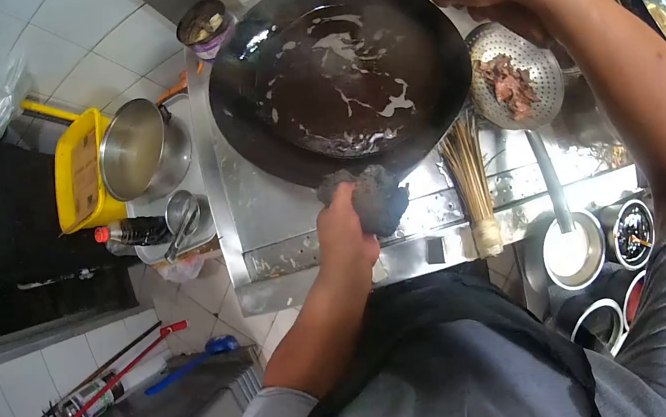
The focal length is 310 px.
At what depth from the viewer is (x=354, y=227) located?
0.365m

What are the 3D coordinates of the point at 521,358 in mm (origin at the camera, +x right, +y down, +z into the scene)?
(152, 120, 193)

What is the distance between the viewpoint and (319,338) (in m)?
0.337

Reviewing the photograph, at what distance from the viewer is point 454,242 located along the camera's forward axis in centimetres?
59.7

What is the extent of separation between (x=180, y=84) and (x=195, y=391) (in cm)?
132.8

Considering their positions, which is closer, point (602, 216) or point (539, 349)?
point (539, 349)

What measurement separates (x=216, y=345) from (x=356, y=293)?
1318 mm

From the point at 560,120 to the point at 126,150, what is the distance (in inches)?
47.03

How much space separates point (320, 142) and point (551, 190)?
0.448 metres

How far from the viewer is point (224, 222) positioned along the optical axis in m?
0.728

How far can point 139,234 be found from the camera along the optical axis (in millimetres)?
665

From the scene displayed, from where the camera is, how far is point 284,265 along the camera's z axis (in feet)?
2.348

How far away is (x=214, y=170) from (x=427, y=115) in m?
0.518

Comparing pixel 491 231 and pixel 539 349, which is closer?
pixel 539 349

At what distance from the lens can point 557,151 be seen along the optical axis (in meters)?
0.591

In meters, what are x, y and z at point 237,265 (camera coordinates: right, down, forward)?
(-0.238, 0.136, 0.724)

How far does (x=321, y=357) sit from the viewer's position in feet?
1.064

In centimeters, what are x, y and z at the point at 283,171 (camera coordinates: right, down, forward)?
(-7.3, -5.5, 45.3)

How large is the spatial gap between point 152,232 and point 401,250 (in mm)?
626

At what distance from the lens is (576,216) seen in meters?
0.529
